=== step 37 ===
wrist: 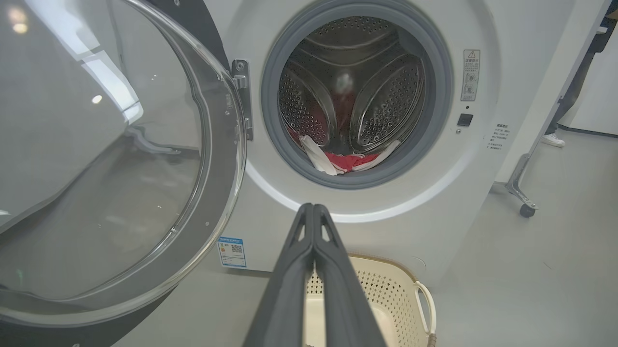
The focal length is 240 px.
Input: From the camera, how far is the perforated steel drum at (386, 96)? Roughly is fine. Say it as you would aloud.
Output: seventy centimetres
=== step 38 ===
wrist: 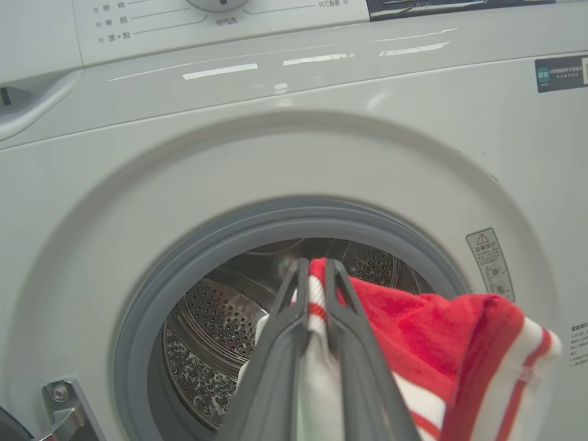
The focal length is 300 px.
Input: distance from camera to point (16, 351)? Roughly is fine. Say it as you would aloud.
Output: twenty-two centimetres
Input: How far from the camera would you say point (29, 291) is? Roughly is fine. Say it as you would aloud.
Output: twenty-one centimetres
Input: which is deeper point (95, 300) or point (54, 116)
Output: point (95, 300)
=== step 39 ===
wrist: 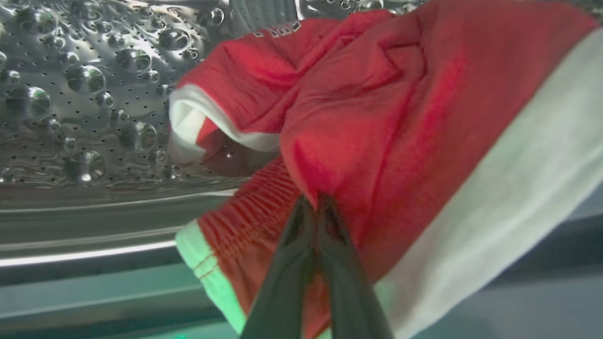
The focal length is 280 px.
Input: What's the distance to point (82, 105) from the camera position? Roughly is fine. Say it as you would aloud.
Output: nineteen centimetres
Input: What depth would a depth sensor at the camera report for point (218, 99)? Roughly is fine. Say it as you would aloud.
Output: twelve centimetres
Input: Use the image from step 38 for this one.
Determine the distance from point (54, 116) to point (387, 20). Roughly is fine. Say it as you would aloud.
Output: twenty-two centimetres
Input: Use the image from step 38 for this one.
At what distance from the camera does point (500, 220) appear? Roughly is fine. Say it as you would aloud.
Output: twenty-three centimetres
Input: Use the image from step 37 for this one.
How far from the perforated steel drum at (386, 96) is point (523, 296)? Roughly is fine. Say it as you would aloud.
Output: sixty-six centimetres
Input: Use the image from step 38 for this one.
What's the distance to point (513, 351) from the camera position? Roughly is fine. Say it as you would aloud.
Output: nine centimetres
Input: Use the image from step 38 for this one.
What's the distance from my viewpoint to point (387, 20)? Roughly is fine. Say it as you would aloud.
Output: nineteen centimetres
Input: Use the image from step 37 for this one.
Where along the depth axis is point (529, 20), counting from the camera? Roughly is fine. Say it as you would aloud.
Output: thirty centimetres
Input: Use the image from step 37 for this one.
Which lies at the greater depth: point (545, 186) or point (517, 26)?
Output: point (545, 186)
